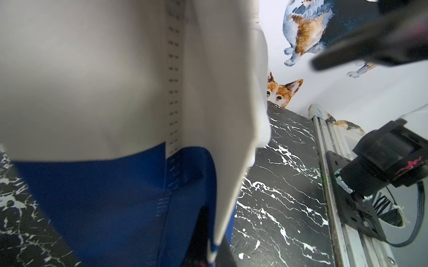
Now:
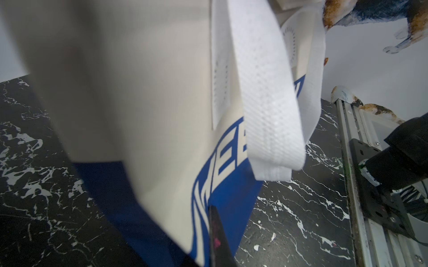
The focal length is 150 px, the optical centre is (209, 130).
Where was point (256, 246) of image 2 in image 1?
[241, 254]
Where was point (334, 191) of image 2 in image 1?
[313, 198]
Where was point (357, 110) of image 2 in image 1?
[331, 126]
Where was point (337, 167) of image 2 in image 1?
[315, 176]
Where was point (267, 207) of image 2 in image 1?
[251, 215]
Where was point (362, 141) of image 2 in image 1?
[337, 153]
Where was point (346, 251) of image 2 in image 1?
[327, 256]
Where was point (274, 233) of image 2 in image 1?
[258, 241]
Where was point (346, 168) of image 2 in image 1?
[323, 177]
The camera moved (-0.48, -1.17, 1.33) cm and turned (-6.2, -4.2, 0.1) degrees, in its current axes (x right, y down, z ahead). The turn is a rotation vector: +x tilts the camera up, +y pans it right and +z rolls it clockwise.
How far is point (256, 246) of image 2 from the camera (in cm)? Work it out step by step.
Match in image 1: (241, 254)
Lens distortion: small, but non-square pixels can throw off triangulation
Depth by eye ≈ 20.5 cm
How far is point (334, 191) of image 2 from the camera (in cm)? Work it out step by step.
Match in image 1: (313, 198)
Lens distortion: small
Without the rotation = (313, 198) rotated by (6.2, 4.2, -0.1) degrees = (325, 182)
Disparity in x = 325 − 334 = -9 px, too small to triangulate
Depth by eye ≈ 28.7 cm
